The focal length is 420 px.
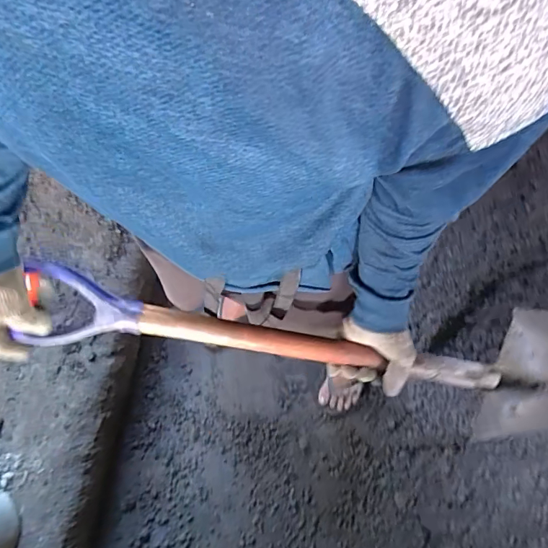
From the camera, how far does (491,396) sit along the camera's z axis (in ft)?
2.12

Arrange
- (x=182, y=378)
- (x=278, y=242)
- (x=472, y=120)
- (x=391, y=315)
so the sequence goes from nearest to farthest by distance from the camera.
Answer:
(x=472, y=120)
(x=278, y=242)
(x=391, y=315)
(x=182, y=378)

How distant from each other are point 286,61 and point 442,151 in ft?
0.33

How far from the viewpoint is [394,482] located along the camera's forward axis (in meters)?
1.15

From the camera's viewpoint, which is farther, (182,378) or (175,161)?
(182,378)

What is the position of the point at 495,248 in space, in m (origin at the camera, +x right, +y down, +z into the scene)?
(0.583, -0.067, 1.091)

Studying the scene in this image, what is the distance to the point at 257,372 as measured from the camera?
49.64 inches

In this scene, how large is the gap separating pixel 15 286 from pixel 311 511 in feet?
3.26

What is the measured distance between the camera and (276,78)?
175 millimetres

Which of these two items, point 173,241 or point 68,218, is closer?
point 173,241

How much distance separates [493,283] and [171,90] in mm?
1117

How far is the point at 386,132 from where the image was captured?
0.20 m

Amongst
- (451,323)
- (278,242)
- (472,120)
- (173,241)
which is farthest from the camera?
(451,323)

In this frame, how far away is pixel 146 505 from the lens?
3.893ft

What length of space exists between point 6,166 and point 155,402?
914 millimetres

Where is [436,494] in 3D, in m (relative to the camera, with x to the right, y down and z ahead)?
(0.423, 0.571, 1.089)

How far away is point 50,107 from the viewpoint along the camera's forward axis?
0.22 meters

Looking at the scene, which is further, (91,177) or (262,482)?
(262,482)

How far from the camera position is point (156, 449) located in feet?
4.02

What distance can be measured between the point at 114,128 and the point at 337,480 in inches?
46.79

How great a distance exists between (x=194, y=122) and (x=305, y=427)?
114.5 centimetres

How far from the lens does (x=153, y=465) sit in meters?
1.22

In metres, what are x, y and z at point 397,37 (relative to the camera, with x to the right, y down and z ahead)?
(0.047, -0.089, 0.157)
